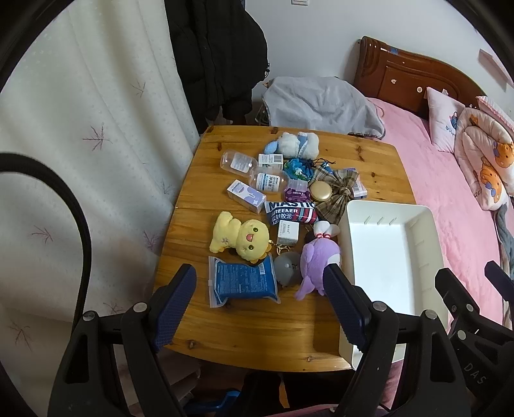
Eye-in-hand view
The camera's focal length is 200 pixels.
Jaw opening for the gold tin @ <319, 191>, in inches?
2.0 inches
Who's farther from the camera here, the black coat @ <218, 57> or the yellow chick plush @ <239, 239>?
The black coat
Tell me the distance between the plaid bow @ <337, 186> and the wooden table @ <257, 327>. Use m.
0.343 metres
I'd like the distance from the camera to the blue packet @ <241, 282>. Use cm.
31.6 centimetres
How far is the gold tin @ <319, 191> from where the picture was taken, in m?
0.424 metres
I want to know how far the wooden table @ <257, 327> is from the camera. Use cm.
31.5 centimetres
